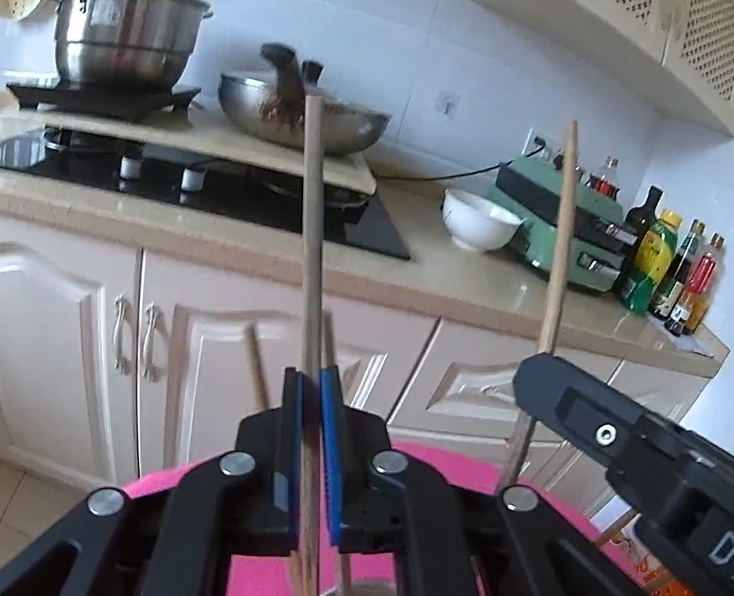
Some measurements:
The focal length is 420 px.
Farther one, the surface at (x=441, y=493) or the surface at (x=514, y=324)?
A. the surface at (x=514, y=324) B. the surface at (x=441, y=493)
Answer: A.
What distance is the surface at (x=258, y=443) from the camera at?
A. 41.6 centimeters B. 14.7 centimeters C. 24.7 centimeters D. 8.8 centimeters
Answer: D.
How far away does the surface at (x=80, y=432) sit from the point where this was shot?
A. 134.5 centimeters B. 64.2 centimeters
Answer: B.
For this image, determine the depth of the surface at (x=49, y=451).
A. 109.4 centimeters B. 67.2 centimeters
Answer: B.
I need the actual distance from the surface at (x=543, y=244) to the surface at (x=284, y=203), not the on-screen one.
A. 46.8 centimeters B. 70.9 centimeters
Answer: A.
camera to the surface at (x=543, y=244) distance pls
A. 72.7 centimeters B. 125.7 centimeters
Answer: A.
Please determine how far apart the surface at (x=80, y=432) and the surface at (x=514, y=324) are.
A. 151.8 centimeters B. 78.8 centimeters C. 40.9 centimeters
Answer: B.
